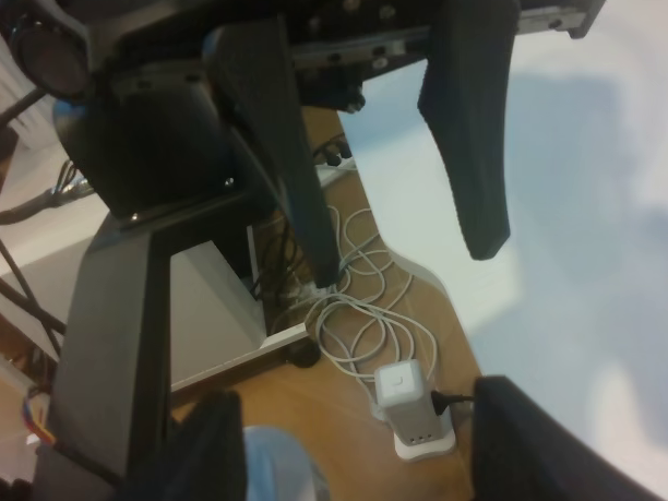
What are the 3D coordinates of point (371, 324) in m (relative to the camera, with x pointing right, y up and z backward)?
(0.065, -0.129, -1.140)

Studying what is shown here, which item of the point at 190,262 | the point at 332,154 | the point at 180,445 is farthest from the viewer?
the point at 332,154

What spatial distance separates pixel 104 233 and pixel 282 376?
0.711 m

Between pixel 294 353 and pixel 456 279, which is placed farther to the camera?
pixel 294 353

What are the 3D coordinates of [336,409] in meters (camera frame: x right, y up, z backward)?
(0.004, -0.255, -1.053)

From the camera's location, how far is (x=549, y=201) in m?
0.404

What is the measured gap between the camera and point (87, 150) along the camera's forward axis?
16.61 inches

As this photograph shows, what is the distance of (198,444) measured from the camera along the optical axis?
3.73 inches

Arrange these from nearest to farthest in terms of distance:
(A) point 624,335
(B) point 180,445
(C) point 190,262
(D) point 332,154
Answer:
(B) point 180,445, (A) point 624,335, (C) point 190,262, (D) point 332,154

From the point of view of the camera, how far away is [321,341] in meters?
1.156

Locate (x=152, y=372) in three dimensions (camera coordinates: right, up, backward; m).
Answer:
(-0.109, -0.073, -0.394)

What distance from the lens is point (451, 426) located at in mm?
960

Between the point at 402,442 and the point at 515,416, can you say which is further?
the point at 402,442

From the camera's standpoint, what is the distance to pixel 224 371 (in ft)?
3.731

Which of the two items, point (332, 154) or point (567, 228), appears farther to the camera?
point (332, 154)

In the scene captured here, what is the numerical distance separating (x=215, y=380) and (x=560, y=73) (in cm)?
84.1

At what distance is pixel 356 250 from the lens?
1.292 meters

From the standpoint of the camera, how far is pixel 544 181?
1.371 feet

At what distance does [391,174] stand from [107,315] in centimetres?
21.4

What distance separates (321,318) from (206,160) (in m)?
0.760

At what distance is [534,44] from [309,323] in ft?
2.465

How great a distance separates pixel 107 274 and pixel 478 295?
24.5cm

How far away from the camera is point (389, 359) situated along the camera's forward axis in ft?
3.560
